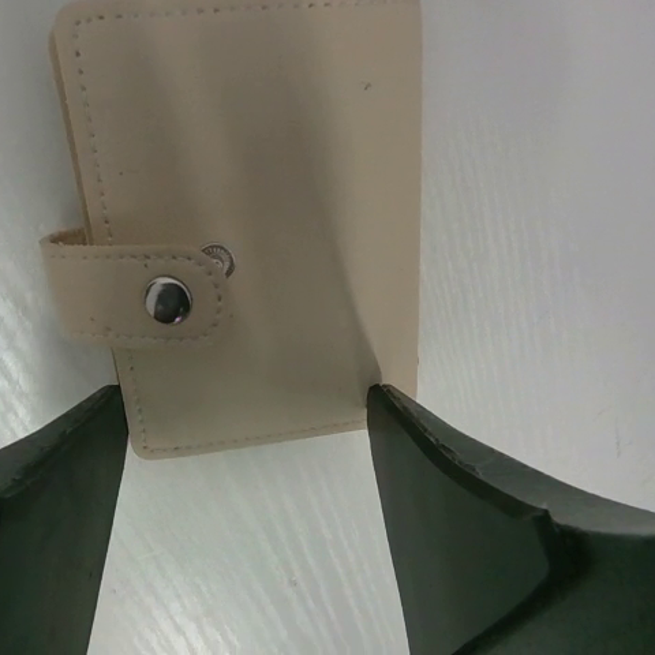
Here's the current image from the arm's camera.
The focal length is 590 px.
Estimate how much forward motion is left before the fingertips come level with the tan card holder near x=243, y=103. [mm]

30 millimetres.

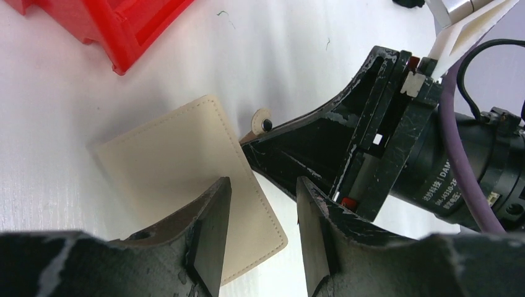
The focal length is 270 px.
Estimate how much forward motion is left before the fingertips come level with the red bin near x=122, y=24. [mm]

40 millimetres.

